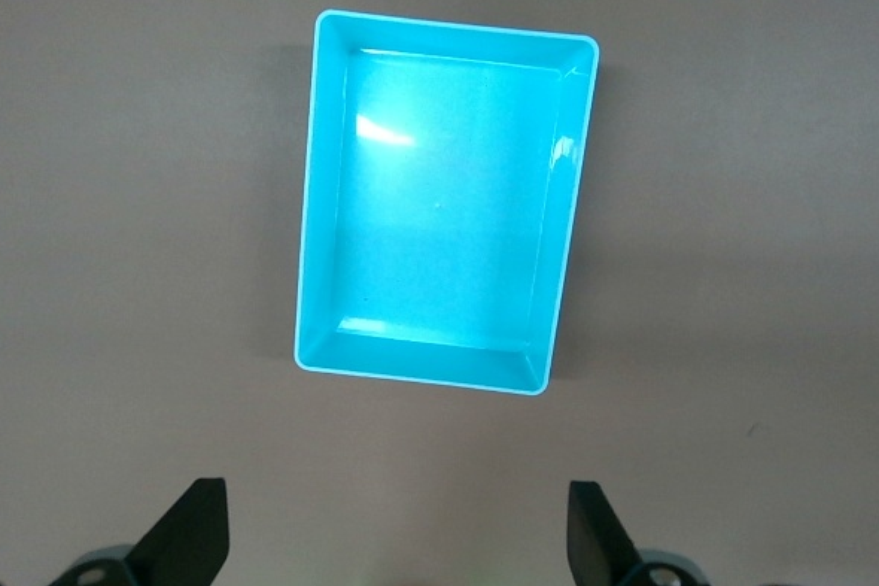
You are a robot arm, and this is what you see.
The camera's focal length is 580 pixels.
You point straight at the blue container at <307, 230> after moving 10.6cm to the left and 9.0cm up.
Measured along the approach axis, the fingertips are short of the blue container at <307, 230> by 37.5cm.
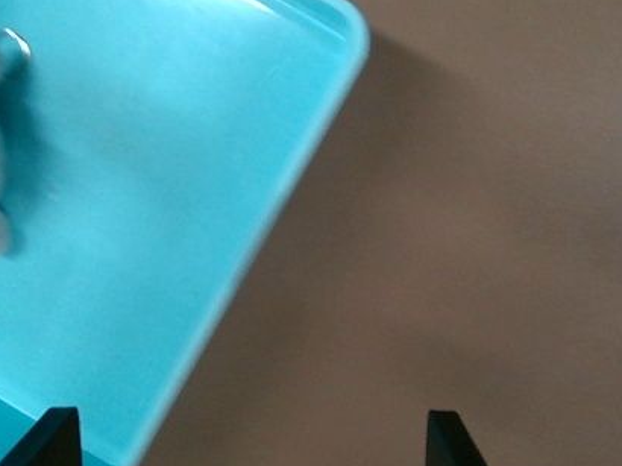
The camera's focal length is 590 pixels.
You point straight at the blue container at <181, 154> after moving 4.8cm to the left and 8.4cm up.
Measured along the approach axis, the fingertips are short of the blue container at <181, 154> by 15.9cm.
